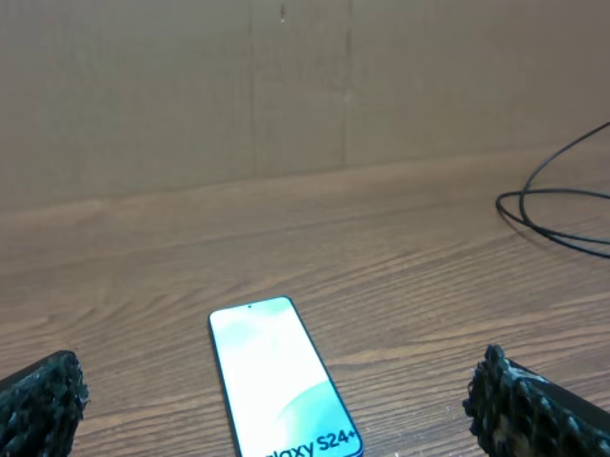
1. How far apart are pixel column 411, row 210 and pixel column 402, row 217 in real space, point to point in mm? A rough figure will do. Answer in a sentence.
I get 26 millimeters.
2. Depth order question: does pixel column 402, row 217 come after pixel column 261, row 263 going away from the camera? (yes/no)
Yes.
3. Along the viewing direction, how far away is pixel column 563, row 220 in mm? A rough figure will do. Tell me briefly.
Looks like 524 millimeters.
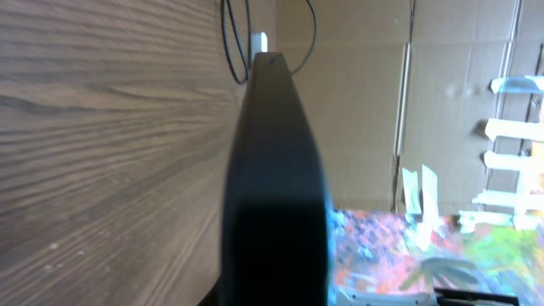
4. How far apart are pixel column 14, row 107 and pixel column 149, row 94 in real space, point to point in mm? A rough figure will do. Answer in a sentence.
I get 106 millimeters.
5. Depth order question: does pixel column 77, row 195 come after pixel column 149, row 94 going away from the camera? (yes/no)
No.
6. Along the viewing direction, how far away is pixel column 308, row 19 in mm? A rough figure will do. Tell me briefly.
Looks like 931 millimeters.
